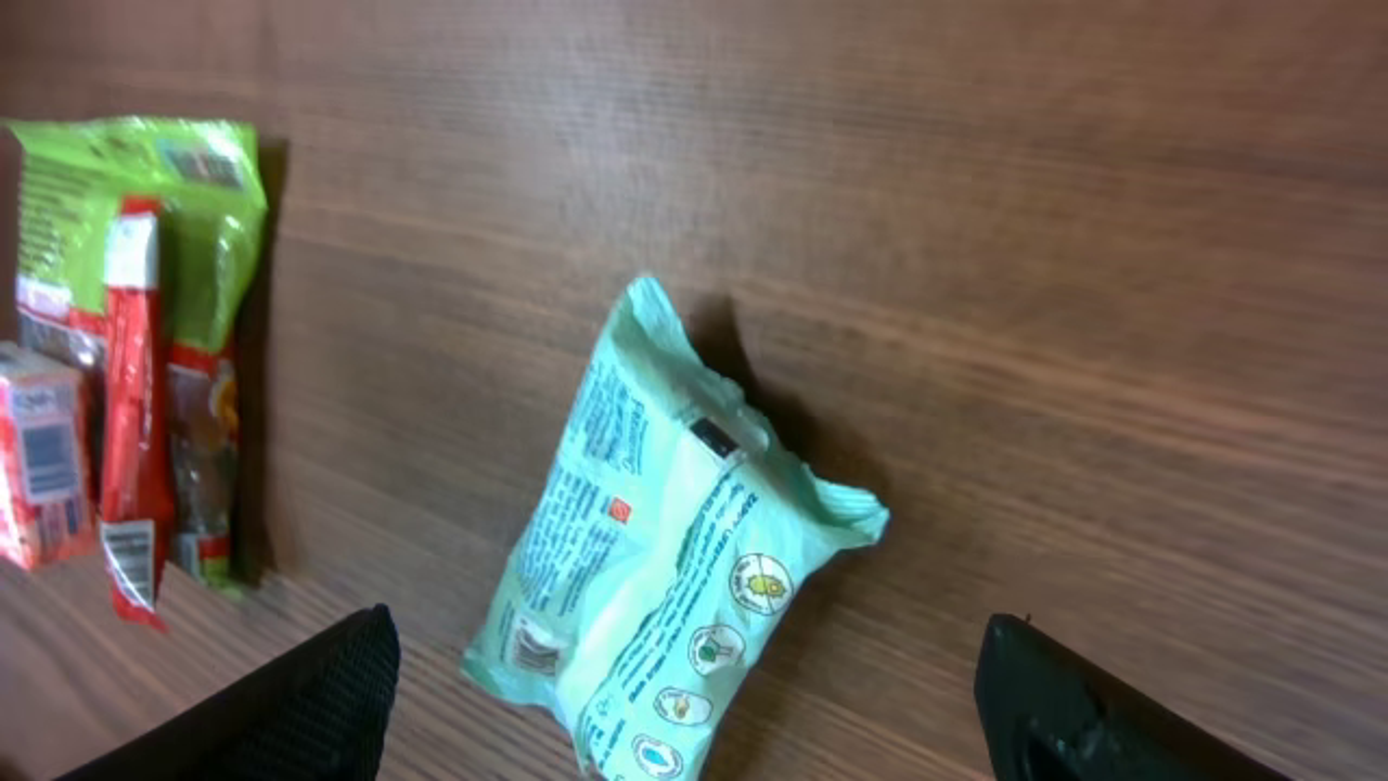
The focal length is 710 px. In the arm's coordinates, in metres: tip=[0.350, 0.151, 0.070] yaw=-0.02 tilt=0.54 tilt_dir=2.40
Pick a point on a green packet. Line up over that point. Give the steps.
Green packet: pixel (686, 528)
Where the gripper would land: (780, 556)
Offset right in the image ≈ -0.021 m
Offset up in the image ≈ 0.002 m
Image right, in the arm's axes = (cos(yaw), sin(yaw)) = (cos(-0.02), sin(-0.02)) = (1.000, -0.020)
Image up, in the arm's axes = (-sin(yaw), cos(yaw)) = (0.020, 1.000)
Move = offset right * image right + offset up * image up = -0.021 * (1.000, -0.020) + 0.002 * (0.020, 1.000) = (-0.021, 0.002) m
New position = tip + move = (0.350, 0.151) + (-0.021, 0.002) = (0.329, 0.153) m
Length of the move = sqrt((-0.021)^2 + 0.002^2) = 0.021 m
Lined up to begin with (within 0.02 m)? 0.021 >= 0.02, so no
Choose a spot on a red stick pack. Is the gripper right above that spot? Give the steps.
Red stick pack: pixel (137, 487)
Where the gripper would land: (780, 556)
Offset right in the image ≈ -0.236 m
Offset up in the image ≈ -0.012 m (measured parallel to the ground, though from here the point appears above the landing spot)
Image right, in the arm's axes = (cos(yaw), sin(yaw)) = (cos(-0.02), sin(-0.02)) = (1.000, -0.020)
Image up, in the arm's axes = (-sin(yaw), cos(yaw)) = (0.020, 1.000)
Move = offset right * image right + offset up * image up = -0.236 * (1.000, -0.020) + (-0.012) * (0.020, 1.000) = (-0.236, -0.007) m
New position = tip + move = (0.350, 0.151) + (-0.236, -0.007) = (0.114, 0.144) m
Length of the move = sqrt((-0.236)^2 + (-0.007)^2) = 0.236 m
Lined up (within 0.02 m)? 0.236 >= 0.02, so no
